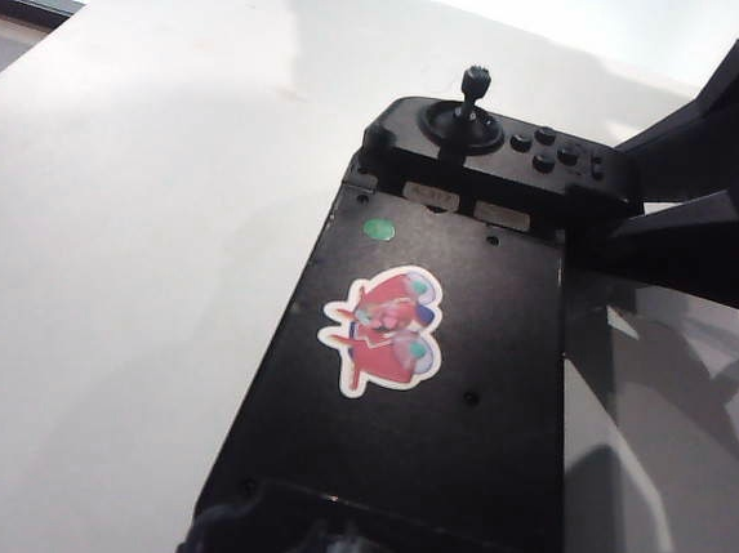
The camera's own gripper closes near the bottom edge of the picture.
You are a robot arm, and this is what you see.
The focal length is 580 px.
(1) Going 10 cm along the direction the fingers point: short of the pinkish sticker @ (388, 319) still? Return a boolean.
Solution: False
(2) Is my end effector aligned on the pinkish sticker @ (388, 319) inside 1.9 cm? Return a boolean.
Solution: True
